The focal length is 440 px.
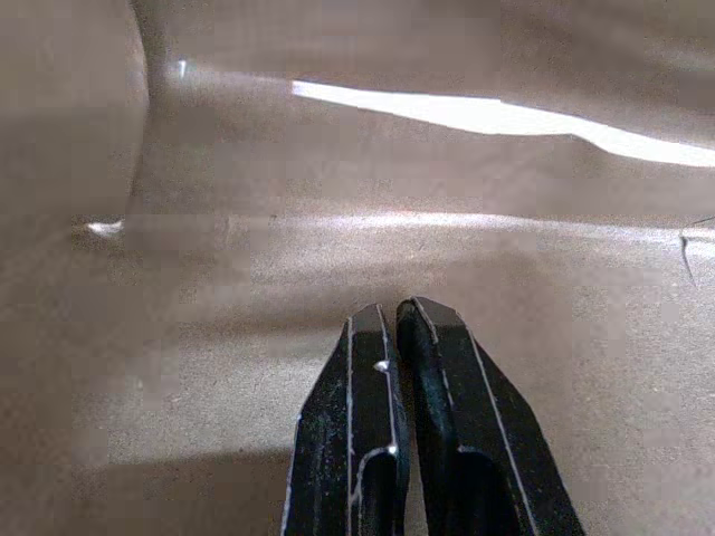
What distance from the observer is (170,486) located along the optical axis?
0.08 metres

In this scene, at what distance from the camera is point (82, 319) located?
91 millimetres

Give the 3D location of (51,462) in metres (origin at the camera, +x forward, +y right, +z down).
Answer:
(0.077, -0.053, 0.034)

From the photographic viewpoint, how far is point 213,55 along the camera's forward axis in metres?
0.10

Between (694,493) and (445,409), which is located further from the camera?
(694,493)

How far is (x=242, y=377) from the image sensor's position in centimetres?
9.0

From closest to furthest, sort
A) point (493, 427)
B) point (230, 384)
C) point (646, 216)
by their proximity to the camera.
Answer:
1. point (493, 427)
2. point (230, 384)
3. point (646, 216)

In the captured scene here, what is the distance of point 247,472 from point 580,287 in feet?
0.31

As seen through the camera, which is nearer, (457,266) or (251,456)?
(251,456)

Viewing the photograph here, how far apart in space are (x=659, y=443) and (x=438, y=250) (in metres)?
0.07

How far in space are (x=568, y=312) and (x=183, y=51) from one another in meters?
0.11

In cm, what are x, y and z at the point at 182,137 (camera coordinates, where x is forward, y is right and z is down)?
(10.4, -4.0, -3.1)

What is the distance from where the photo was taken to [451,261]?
113 millimetres

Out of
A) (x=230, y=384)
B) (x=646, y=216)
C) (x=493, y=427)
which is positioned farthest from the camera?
(x=646, y=216)

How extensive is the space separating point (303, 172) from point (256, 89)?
0.02 metres

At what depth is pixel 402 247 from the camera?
4.43 inches

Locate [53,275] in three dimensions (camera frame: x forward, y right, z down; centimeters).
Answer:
(9.5, -6.5, 0.1)

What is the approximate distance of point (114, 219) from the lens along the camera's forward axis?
0.10 metres

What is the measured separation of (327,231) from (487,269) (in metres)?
0.04

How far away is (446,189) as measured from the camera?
0.12m

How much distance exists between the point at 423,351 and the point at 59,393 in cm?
6.9

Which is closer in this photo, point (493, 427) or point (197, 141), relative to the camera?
point (493, 427)

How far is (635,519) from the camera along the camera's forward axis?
8.6cm
